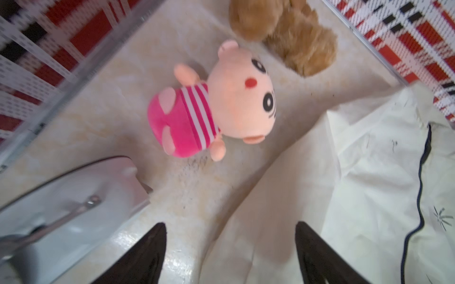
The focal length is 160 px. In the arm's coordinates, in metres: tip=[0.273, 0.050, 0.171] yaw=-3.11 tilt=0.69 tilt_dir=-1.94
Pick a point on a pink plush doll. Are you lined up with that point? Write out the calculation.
Pink plush doll: at (209, 108)
Where the gripper would land if lowered straight down: (198, 192)
Error right in the image ≈ 0.003 m
Error up in the image ≈ 0.102 m
Image right, in the arm's axes = (cos(yaw), sin(yaw)) = (cos(-3.11), sin(-3.11)) = (-1.000, -0.032)
Image up, in the arm's axes = (-sin(yaw), cos(yaw)) = (0.032, -1.000)
Move = error right × image right + error up × image up = 0.003 × (-1.000, -0.032) + 0.102 × (0.032, -1.000) = (0.000, -0.102) m
New position = tip + move = (0.273, 0.050) + (0.000, -0.102) = (0.273, -0.052) m
Distance to move = √(0.000² + (-0.102)²) = 0.102 m
Lined up (within 0.02 m)? 0.102 ≥ 0.02, so no
